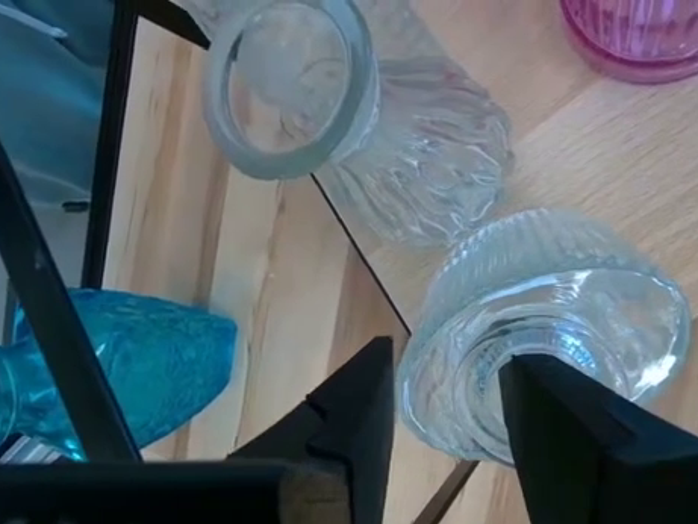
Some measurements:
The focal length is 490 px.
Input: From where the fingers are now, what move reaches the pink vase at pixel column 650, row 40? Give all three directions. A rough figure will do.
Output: To get to the pink vase at pixel column 650, row 40: 3 inches to the right, 3 inches up and 3 inches forward.
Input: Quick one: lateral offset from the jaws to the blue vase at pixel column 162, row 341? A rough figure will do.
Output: For the blue vase at pixel column 162, row 341: 5 inches to the left.
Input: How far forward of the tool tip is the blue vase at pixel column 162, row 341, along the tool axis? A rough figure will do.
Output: Still 5 inches.
